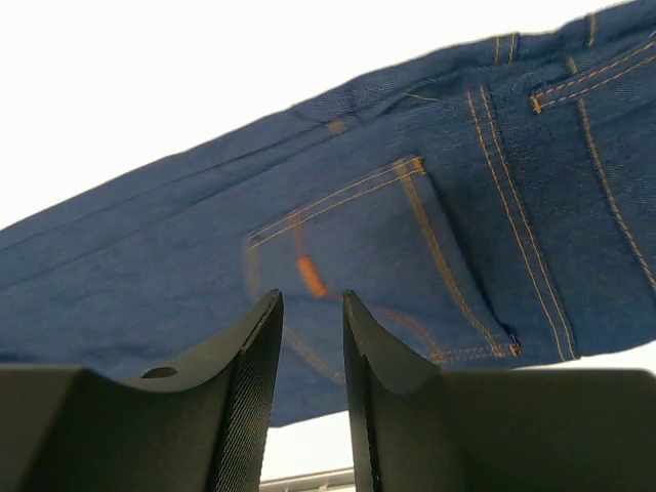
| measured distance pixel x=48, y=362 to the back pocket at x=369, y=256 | 40 centimetres |
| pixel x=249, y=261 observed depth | 29 centimetres |
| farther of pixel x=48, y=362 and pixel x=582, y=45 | pixel x=48, y=362 |
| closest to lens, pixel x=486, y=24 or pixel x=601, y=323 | pixel x=486, y=24 |
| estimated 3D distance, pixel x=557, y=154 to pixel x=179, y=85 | 22 centimetres |
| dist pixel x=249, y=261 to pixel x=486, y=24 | 20 centimetres |
